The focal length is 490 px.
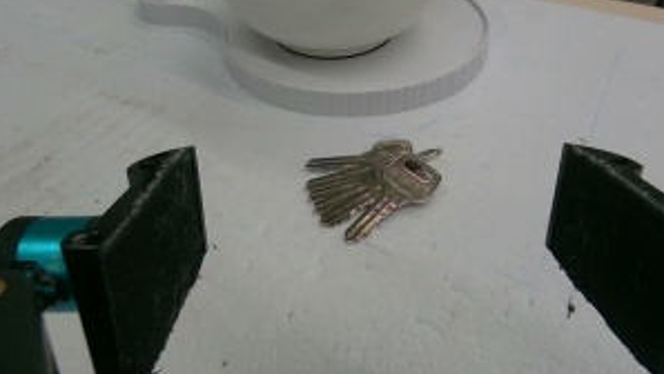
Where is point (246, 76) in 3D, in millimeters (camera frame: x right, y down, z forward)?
(-48, -62, 276)

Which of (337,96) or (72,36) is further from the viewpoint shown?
(72,36)

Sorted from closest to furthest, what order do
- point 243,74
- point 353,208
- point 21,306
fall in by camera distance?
1. point 21,306
2. point 353,208
3. point 243,74

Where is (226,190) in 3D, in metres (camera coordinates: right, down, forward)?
(-0.048, 0.002, 0.221)

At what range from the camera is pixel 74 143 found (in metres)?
0.253

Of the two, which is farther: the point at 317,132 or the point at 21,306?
the point at 317,132

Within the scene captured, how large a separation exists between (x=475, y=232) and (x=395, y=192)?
38 millimetres

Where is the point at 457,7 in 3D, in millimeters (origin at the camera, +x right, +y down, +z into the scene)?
(83, -117, 319)

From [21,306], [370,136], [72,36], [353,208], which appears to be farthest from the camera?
[72,36]

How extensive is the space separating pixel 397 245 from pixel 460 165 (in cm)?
5.8

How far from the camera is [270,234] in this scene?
0.657 feet

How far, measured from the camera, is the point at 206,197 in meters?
0.218

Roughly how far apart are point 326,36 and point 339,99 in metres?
0.032

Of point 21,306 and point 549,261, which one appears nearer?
point 21,306

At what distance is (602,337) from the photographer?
160 mm

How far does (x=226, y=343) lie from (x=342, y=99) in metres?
0.139

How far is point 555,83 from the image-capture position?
273mm

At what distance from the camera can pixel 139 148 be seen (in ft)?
0.810

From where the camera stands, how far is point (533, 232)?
7.64 inches

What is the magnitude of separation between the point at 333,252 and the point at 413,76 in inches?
4.53

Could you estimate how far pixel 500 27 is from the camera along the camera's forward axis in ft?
1.067

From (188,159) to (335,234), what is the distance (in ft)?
0.334

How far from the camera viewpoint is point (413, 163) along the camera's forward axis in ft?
0.732
